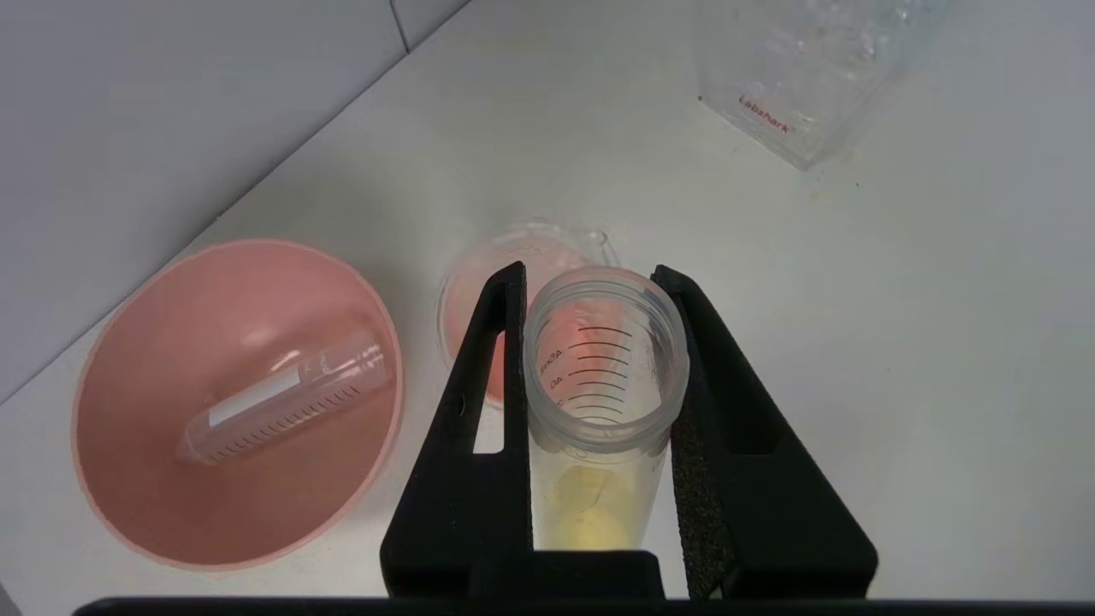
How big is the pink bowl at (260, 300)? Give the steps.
Real span ≈ 14.6 cm
Edge pixels: (131, 299), (344, 511)
Apparent span = √((344 - 131)² + (511 - 299)²) = 301 px
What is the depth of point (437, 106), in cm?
37.4
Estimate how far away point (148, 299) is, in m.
0.266
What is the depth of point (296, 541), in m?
0.224
